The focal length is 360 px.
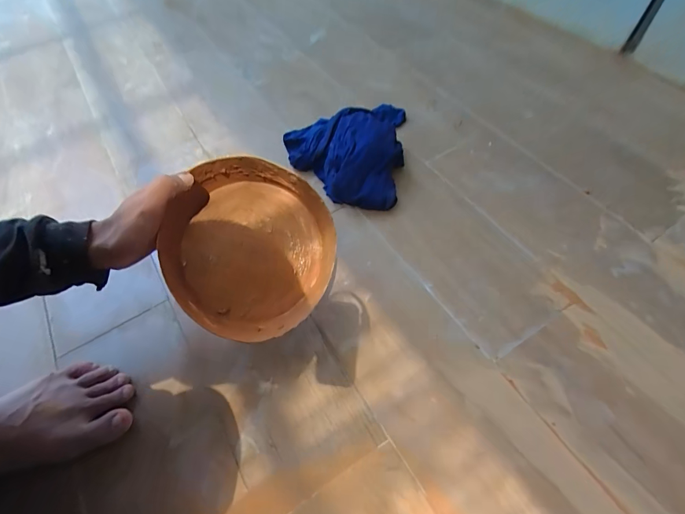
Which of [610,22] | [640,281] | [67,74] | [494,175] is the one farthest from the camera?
[67,74]

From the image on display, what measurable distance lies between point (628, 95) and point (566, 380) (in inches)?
25.55

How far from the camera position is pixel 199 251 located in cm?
40.2

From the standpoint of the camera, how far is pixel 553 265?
497mm

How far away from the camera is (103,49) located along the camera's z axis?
0.852m

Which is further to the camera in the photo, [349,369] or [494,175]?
[494,175]

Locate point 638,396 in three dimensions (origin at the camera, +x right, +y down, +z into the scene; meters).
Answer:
(0.331, 0.156, 0.406)

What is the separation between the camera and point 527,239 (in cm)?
52.3

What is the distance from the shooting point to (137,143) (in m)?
0.685

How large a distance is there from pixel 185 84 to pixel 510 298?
0.777m

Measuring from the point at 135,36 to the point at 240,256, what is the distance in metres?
0.794

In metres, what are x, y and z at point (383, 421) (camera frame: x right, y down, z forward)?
(0.046, 0.181, 0.399)

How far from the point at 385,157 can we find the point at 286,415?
14.73 inches

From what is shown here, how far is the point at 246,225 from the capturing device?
41.3 cm

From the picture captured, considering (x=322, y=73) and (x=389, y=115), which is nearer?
(x=389, y=115)

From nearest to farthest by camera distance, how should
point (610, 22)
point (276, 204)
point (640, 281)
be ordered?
point (276, 204)
point (640, 281)
point (610, 22)

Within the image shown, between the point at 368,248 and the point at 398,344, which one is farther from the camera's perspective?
the point at 368,248

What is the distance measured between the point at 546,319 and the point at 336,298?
0.267 metres

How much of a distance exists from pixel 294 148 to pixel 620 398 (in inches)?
22.54

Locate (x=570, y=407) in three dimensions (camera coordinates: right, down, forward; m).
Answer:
(0.252, 0.166, 0.401)

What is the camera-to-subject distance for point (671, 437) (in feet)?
1.252

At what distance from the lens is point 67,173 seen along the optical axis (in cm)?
64.8

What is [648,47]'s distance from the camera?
722 millimetres
